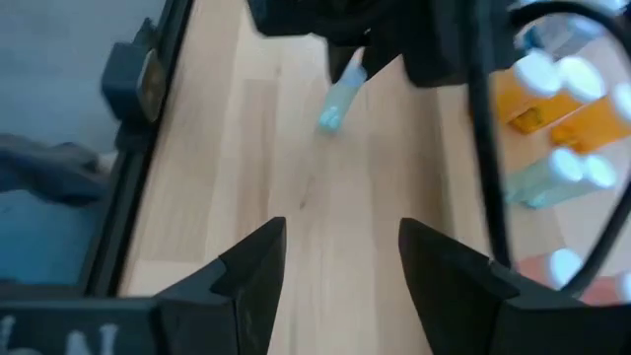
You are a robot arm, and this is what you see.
planar TCP move to the white cap at (584, 83): Right by 0.22 meters, then up by 0.04 meters.
